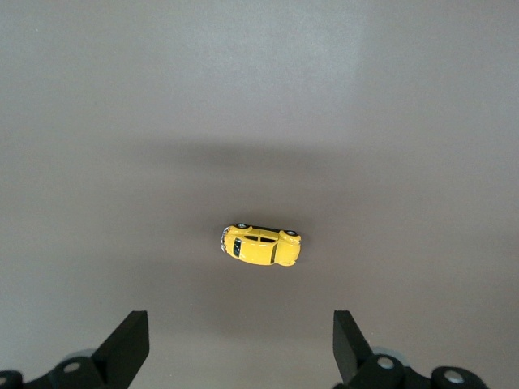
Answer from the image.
Q: what depth is the car seen at x=261, y=245 at
[millimetres]
A: Somewhere near 412 millimeters.
Q: Compute the lateral displacement of the car seen at x=261, y=245 from the center of the fingertips. [millimetres]
A: 9 millimeters right, approximately.
